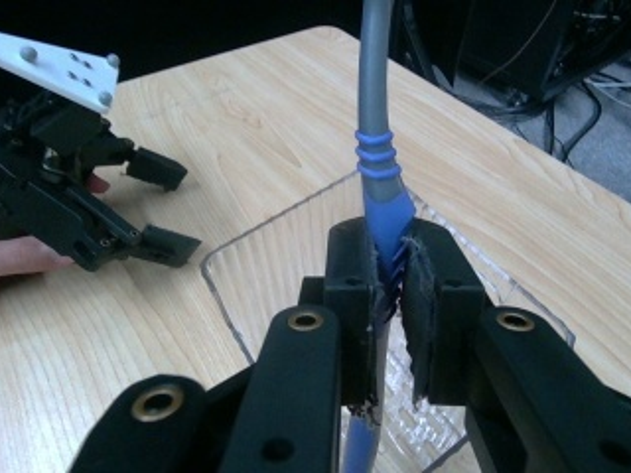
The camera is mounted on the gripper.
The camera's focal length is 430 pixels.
From the camera, how far is the long utensil seen at (379, 166)? Tell me briefly.
I'd say 3.7 in.
Let me know the depth of the spot at pixel (517, 379). Tell me briefly.
Looks like 2.2 in.
What's the distance from my viewpoint to the spot at pixel (373, 302)? Tell me briefly.
3.1 in from the camera.
The spot at pixel (586, 267) vs the spot at pixel (448, 52), which is nearer the lens? Tell me briefly.
It's the spot at pixel (586, 267).
Please report the distance between the lens and the spot at pixel (245, 403). Tell me briefly.
Roughly 2.2 in from the viewpoint.
Is it the case that the spot at pixel (557, 454) lies farther from the camera than the spot at pixel (602, 111)?
no
